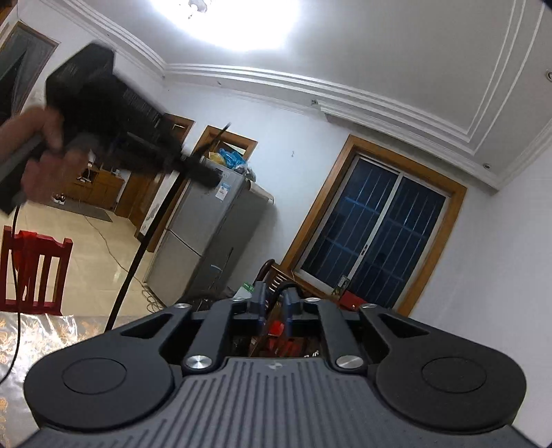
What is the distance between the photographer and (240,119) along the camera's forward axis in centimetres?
285.6

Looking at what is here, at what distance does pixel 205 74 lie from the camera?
280.3 centimetres

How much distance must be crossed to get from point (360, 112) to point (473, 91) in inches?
43.72

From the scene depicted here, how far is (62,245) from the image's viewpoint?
0.811m

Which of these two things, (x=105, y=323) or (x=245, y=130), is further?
(x=245, y=130)

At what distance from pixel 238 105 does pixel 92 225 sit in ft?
8.019

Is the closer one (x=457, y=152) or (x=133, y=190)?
(x=457, y=152)

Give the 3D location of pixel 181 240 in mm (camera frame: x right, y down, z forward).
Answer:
(-838, 132, 2153)

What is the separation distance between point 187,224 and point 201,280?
1.688 ft

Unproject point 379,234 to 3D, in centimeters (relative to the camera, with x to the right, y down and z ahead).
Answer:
(95.1, 8.5, 226.3)

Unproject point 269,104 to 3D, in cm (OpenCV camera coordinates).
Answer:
(-9.1, -139.9, 274.7)

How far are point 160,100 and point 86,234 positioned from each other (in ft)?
7.855

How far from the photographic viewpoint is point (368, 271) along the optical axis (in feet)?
7.350

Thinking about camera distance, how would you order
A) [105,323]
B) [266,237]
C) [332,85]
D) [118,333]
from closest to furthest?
[118,333], [105,323], [332,85], [266,237]

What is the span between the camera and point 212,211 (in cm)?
206.3

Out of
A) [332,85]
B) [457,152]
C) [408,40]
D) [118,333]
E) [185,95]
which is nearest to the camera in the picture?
[118,333]

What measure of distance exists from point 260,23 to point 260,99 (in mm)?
1196

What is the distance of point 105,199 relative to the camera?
3.336 meters

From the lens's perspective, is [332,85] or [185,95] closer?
[332,85]

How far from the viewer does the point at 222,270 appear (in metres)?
2.357

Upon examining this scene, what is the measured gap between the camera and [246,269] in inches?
98.53

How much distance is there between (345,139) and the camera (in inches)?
93.12

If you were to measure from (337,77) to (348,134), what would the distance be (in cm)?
61.5
